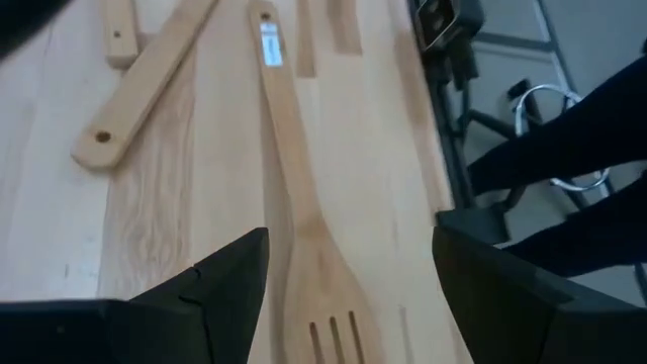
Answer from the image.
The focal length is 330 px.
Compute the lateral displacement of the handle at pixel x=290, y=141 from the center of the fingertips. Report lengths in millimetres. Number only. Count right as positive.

-36

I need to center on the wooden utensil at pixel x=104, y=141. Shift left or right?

left

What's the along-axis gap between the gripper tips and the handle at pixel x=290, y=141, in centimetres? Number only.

13.6

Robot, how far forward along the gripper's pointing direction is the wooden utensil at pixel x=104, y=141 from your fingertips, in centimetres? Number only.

9.9

